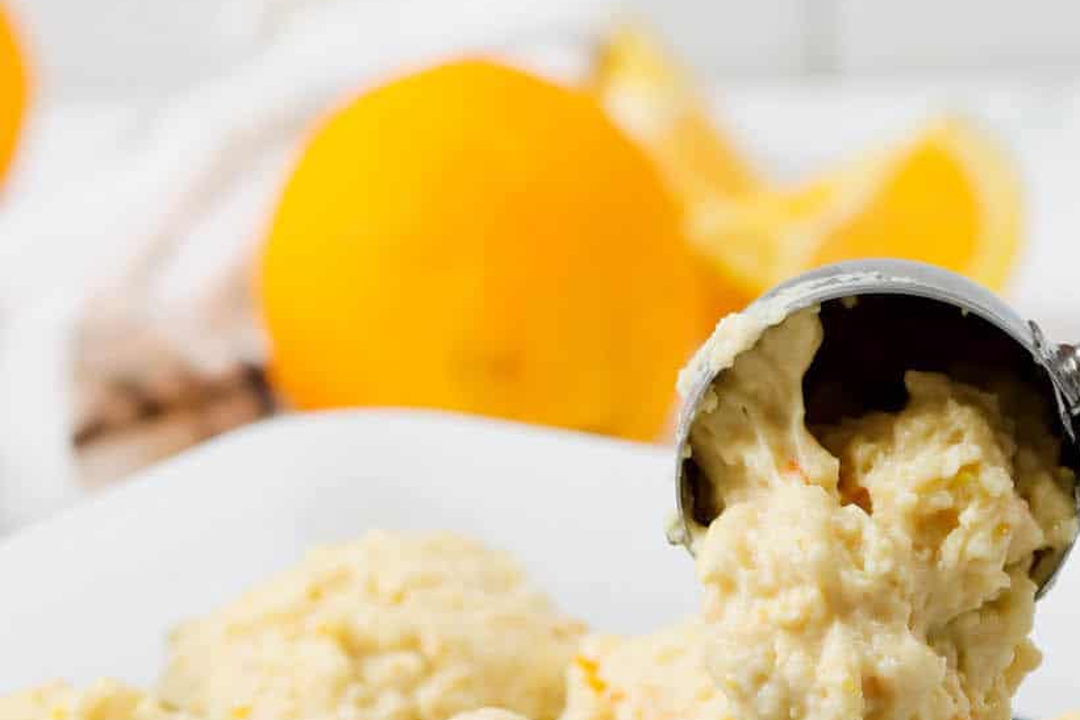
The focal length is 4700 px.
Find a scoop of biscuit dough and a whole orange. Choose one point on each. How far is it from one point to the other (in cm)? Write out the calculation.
Scoop of biscuit dough: pixel (871, 573), depth ≈ 59.9 cm
Whole orange: pixel (482, 258), depth ≈ 78.3 cm
Offset in the image plane ≈ 8.0 cm
Depth offset = 78.3 - 59.9 = 18.4 cm
Distance = √(offset in the image plane² + depth offset²) = √(8.0² + 18.4²) = 20.1 cm
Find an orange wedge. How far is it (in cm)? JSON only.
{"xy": [876, 213], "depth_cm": 88.0}
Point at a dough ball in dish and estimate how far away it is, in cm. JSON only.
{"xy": [372, 652], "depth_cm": 67.0}
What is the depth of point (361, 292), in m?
0.789
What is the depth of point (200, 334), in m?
0.835
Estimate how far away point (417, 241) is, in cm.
78.2
